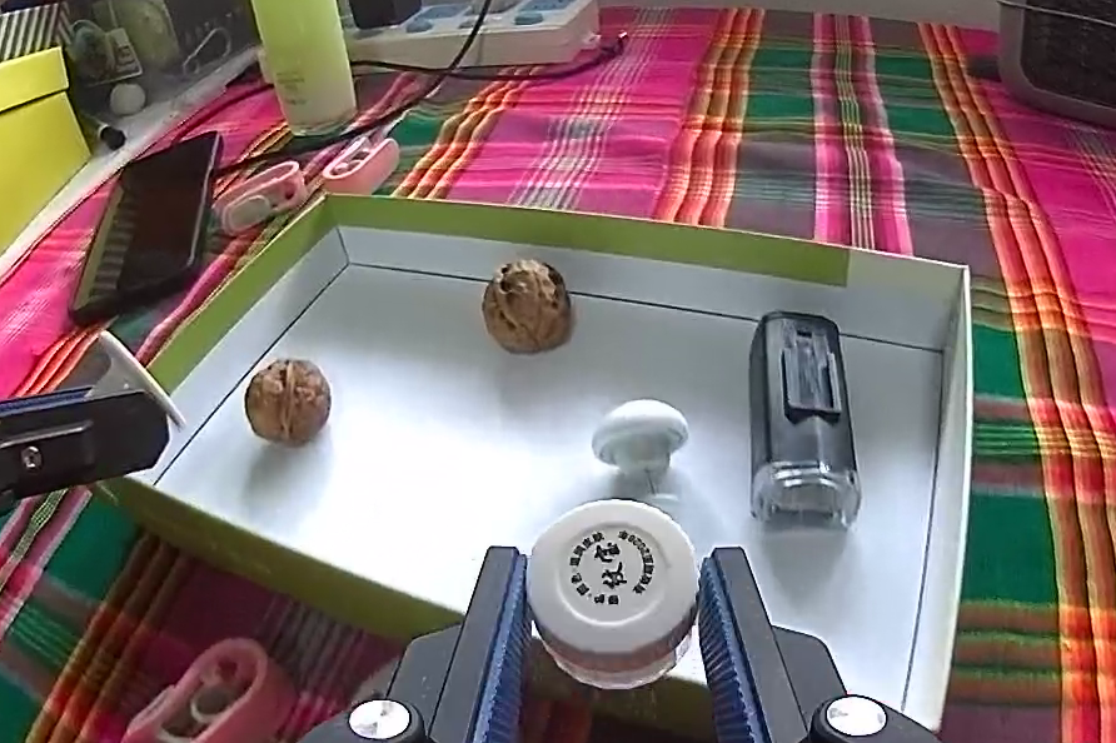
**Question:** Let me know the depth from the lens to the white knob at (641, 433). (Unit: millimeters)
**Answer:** 201 mm.

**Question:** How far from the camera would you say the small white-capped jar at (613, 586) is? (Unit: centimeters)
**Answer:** 11.3 cm.

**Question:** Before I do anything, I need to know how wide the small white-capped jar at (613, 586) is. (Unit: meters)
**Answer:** 0.025 m.

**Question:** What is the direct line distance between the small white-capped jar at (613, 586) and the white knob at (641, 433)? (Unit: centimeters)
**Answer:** 9.0 cm.

